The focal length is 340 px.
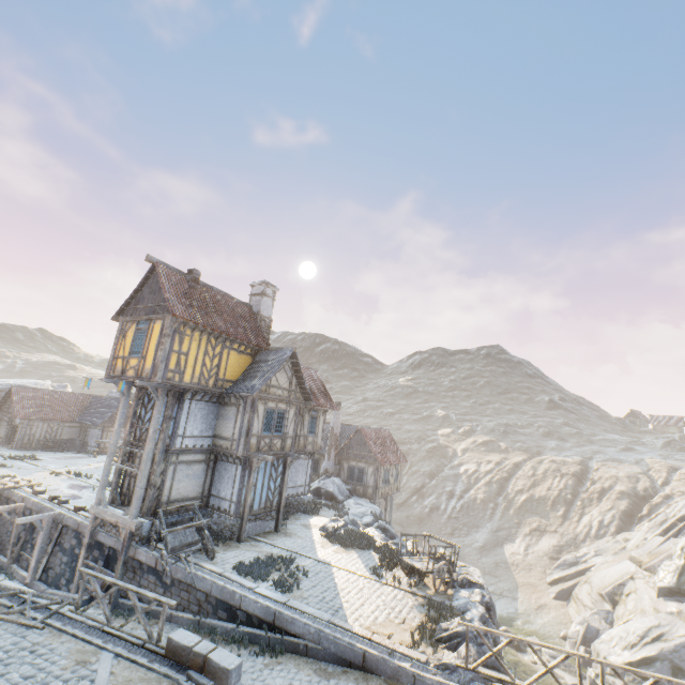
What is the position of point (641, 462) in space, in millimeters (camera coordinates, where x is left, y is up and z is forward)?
(-50386, -20281, 57688)

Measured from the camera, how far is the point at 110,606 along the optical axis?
46.0ft

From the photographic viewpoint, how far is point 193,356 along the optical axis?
16.6m

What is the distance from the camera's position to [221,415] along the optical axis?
18469 mm

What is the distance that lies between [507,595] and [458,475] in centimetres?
2467

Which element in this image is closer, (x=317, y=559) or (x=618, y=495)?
(x=317, y=559)

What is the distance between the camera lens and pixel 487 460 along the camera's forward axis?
207 feet

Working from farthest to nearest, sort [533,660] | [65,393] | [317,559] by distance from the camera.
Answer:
[65,393], [533,660], [317,559]

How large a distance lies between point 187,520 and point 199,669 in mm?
8358

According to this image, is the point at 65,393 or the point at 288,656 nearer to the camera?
the point at 288,656

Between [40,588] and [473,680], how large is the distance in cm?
1917

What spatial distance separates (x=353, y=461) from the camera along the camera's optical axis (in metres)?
31.2

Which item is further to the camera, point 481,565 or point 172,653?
point 481,565

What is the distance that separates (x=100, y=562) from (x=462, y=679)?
1552cm

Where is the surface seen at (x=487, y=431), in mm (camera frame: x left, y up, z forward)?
(-32658, -20125, 77125)

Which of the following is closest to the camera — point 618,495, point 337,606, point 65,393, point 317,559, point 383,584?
point 337,606

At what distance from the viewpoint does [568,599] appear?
107 ft

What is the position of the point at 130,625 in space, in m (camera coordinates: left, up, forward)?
(7.91, -10.54, 12.75)

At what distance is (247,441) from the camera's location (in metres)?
17.4

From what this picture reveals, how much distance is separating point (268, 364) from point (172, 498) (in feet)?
25.7

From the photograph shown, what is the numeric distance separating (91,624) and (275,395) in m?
11.4

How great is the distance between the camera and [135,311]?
1727cm

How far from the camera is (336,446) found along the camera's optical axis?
105 feet
